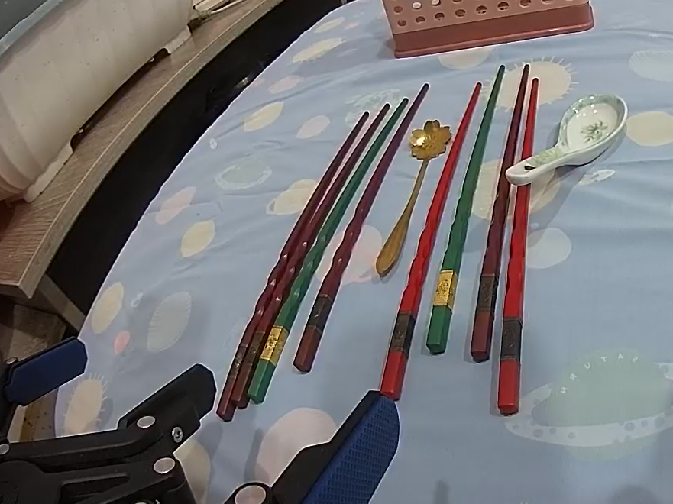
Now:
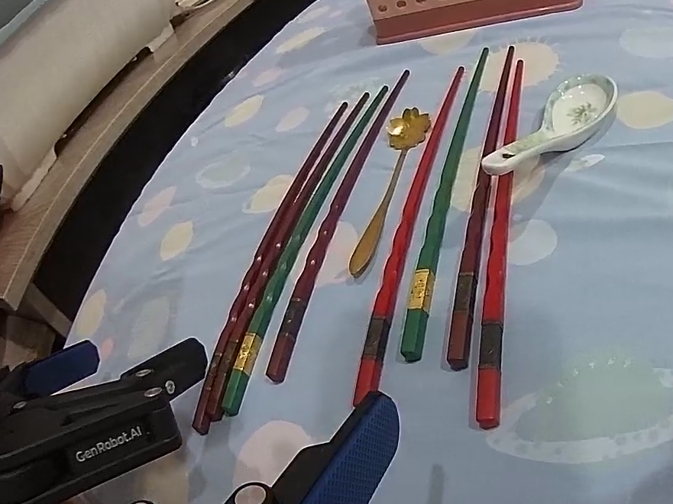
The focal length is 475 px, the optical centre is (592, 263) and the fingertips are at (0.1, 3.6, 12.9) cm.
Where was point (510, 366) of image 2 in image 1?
[528, 359]
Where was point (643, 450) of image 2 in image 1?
[649, 435]
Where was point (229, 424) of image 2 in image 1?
[254, 411]
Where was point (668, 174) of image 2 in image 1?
out of view
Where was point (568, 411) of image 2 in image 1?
[581, 400]
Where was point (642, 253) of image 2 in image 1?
[649, 260]
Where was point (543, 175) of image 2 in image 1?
[558, 187]
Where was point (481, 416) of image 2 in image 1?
[502, 403]
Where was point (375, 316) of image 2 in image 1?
[401, 312]
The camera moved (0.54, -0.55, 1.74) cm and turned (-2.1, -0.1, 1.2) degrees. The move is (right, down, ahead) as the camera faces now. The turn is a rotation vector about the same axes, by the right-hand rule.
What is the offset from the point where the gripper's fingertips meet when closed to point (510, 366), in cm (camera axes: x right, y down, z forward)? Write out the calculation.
In image 1: (528, 359)
Lens distortion: small
With the camera's turn undone = (528, 359) rotated by (2.1, 0.1, -1.2) degrees = (531, 342)
Parallax in y = 342 - 366 = -24 px
Pixels from centre = 342 - 263 = 79 px
Depth = (focal length · move down - pixels from centre · move ahead) / parallax = (475 · (-0.55) - 79 · 1.74) / (-24) = (-261.25 - 137.46) / (-24) = -398.71 / (-24) = 16.6 cm
Right of the camera = (x - centre x) · depth / focal length = (510 - 592) · 16.6 / 475 = -2.9 cm
Down from the camera = (y - centre y) · depth / focal length = (366 - 263) · 16.6 / 475 = 3.6 cm
From the fingertips = (right, down, depth) - fingertips = (-2.9, 3.6, 16.6) - (0.1, 3.6, 12.9) = (-3.0, 0.0, 3.7) cm
Would the fingertips close on that exact spot? no
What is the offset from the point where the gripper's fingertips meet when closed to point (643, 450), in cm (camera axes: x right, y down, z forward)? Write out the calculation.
In image 1: (649, 435)
Lens distortion: small
With the camera's turn undone = (649, 435) rotated by (2.1, 0.1, -1.2) degrees = (652, 414)
Parallax in y = 414 - 450 = -36 px
Pixels from centre = 414 - 263 = 151 px
Depth = (focal length · move down - pixels from centre · move ahead) / parallax = (475 · (-0.55) - 151 · 1.74) / (-36) = (-261.25 - 262.74) / (-36) = -523.99 / (-36) = 14.6 cm
Right of the camera ≈ 1.7 cm
Down from the camera ≈ 6.1 cm
From the fingertips = (right, down, depth) - fingertips = (1.7, 6.1, 14.6) - (0.1, 3.6, 12.9) = (1.6, 2.5, 1.7) cm
Would the fingertips close on that exact spot? no
